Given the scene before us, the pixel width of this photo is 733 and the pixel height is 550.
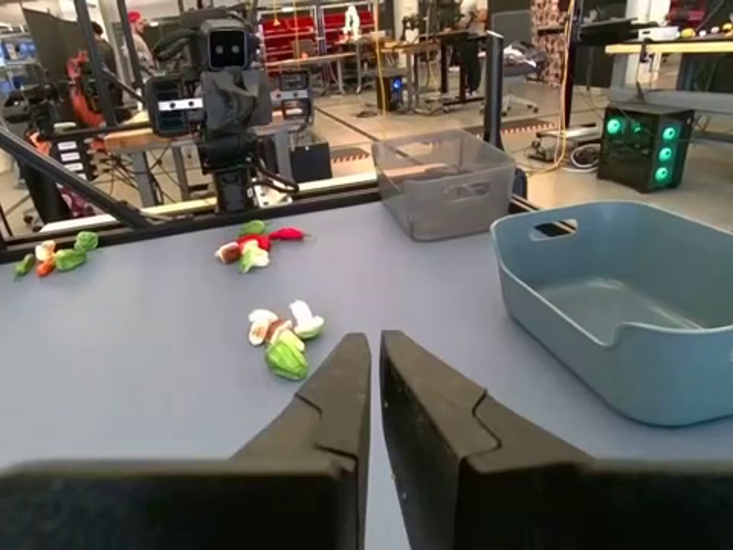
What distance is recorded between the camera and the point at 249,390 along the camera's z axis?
1.265ft

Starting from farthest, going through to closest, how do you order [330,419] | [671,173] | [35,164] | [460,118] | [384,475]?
[460,118] > [671,173] > [35,164] > [384,475] > [330,419]

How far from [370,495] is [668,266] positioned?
327 mm

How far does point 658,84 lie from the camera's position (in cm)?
396.0

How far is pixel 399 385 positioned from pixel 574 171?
4.518 meters

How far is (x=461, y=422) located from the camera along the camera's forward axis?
0.067 m

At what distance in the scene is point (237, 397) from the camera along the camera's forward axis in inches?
14.83

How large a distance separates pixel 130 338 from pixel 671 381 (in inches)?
17.31

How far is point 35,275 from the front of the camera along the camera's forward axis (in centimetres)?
62.7

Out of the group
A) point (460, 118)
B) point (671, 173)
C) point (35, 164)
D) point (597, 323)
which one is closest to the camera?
point (597, 323)

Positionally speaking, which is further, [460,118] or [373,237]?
[460,118]

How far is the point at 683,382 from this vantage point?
0.305m

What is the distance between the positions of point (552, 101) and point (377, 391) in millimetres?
5452

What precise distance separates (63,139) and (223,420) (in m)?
2.122

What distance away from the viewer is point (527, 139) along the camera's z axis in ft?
16.301

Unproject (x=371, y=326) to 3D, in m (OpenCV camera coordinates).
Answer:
(0.004, 0.047, 0.461)

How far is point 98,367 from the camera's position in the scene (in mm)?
425

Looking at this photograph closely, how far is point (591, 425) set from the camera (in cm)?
33.6

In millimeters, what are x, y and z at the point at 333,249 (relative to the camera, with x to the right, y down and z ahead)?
(-44, -32, 633)

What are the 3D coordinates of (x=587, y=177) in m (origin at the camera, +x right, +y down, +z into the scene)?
(1.718, -0.763, 4.062)

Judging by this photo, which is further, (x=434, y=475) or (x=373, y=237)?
(x=373, y=237)

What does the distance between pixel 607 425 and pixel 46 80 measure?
2.457 meters

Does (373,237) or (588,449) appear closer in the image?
(588,449)
